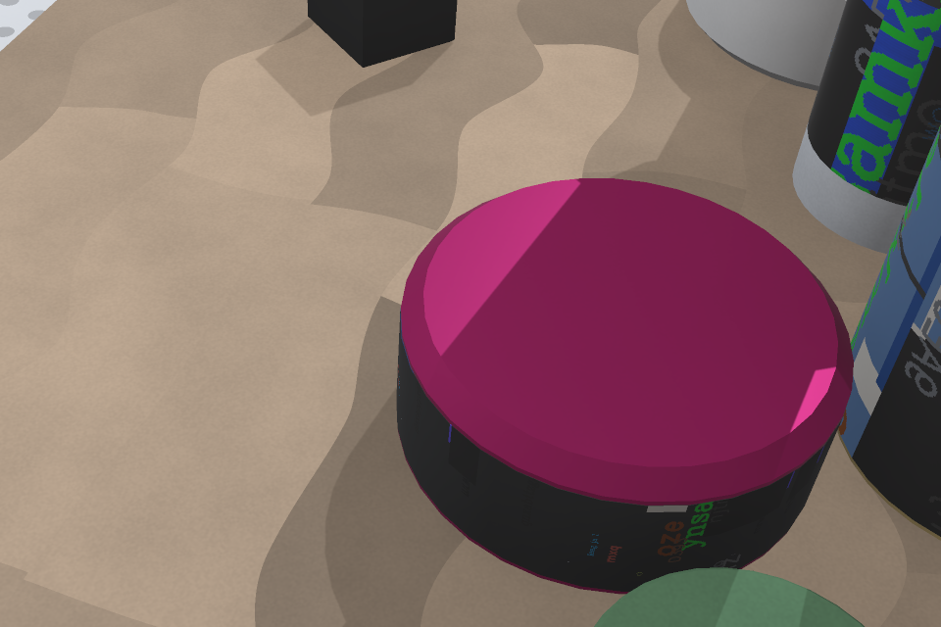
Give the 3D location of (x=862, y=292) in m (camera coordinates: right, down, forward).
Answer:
(0.093, -0.005, 0.285)

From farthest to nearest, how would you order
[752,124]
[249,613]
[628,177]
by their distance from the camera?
[752,124], [628,177], [249,613]

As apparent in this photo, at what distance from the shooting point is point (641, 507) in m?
0.197

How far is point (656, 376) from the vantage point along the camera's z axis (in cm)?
21.1

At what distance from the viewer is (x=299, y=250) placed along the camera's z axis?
0.923ft

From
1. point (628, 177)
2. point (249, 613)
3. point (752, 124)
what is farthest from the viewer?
point (752, 124)

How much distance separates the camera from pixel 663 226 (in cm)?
24.1

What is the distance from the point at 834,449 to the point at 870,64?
0.089 m

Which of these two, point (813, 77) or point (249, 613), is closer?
point (249, 613)

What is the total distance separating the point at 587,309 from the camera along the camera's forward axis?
0.729 ft

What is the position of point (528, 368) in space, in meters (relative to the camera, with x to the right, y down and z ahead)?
(0.010, 0.010, 0.210)

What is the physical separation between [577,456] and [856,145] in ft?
0.427

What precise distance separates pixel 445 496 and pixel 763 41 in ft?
0.612

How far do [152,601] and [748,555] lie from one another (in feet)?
0.349

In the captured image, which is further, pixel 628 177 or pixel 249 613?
pixel 628 177

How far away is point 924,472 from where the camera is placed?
223mm

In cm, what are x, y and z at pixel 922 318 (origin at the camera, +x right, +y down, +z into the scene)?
(8.0, 0.1, 21.2)

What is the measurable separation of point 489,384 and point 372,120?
5.28 inches

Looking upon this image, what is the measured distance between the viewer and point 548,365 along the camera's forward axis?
211 millimetres

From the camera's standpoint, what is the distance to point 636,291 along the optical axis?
0.744 ft

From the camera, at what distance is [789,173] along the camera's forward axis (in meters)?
0.317

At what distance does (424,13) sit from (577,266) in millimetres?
136
